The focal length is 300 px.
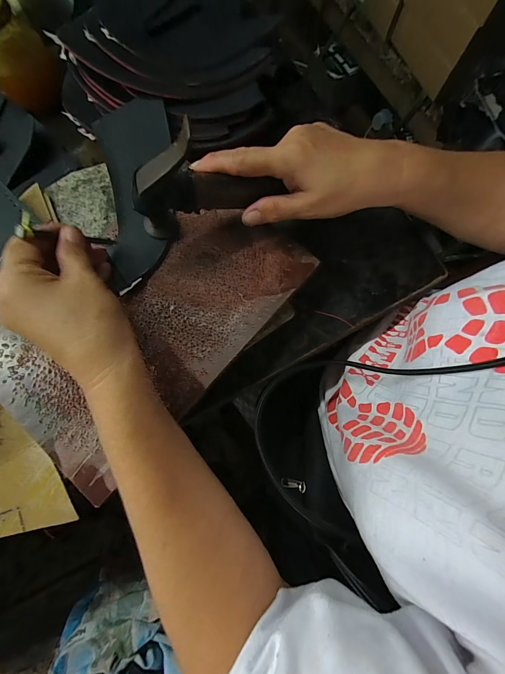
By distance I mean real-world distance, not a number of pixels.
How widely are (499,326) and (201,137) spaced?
0.32 meters

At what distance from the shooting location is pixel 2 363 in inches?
10.28

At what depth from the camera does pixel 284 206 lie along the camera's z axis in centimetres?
24.3

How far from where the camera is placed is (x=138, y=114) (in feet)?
1.01

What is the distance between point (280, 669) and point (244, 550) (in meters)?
0.06

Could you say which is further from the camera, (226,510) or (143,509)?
(226,510)

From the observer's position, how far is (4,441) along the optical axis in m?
0.26

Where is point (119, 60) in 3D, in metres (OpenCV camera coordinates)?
(-0.138, -0.287, 0.308)

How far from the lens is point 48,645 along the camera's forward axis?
46.9 centimetres

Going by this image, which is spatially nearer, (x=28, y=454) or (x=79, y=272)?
(x=79, y=272)

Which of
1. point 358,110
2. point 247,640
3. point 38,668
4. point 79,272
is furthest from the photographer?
point 358,110

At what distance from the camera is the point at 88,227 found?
1.035 ft

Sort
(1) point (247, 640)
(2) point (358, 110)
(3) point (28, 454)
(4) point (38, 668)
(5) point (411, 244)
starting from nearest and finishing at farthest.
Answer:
(1) point (247, 640)
(3) point (28, 454)
(5) point (411, 244)
(4) point (38, 668)
(2) point (358, 110)

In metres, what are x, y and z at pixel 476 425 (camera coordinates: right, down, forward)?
(0.137, 0.054, 0.182)

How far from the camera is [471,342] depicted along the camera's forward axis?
0.692ft

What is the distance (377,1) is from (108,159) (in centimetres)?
88.3

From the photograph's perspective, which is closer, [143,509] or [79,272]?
[143,509]

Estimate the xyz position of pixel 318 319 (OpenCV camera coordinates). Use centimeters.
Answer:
(6.8, -1.8, 30.5)

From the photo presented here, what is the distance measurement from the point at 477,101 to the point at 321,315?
19.02 inches

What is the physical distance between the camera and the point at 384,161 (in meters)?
0.23

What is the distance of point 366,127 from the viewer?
1012 millimetres

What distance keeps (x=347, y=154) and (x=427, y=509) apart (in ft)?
0.79

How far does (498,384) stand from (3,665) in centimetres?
77.3
